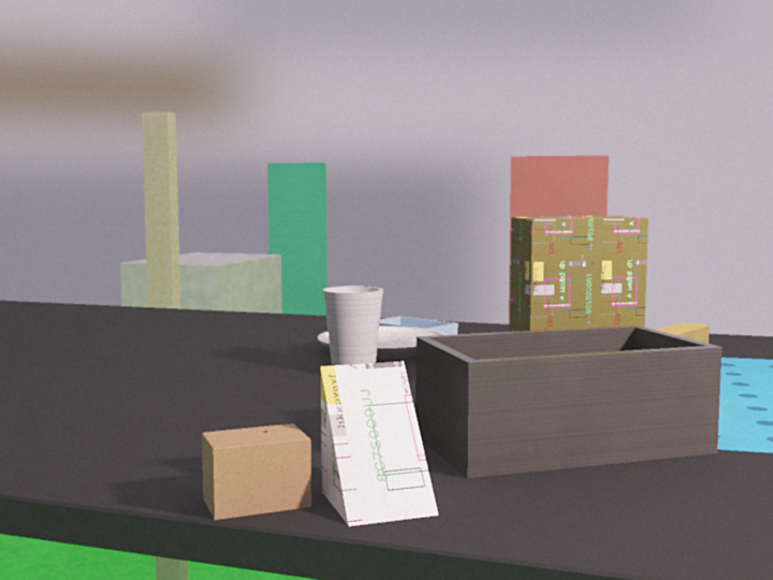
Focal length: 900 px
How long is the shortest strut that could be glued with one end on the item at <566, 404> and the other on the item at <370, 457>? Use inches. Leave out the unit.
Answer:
1.9
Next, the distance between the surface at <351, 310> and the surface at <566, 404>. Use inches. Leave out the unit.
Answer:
14.5
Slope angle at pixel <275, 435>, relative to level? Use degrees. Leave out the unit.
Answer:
0
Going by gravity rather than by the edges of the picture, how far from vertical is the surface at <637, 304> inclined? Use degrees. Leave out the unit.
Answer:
0
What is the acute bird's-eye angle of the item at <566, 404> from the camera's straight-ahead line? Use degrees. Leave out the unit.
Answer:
73
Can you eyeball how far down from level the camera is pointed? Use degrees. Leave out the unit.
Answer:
7
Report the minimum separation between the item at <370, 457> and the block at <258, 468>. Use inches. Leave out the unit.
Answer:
0.6
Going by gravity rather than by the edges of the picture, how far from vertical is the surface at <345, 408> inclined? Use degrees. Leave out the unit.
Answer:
37
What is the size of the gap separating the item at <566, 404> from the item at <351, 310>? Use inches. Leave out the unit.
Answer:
9.2
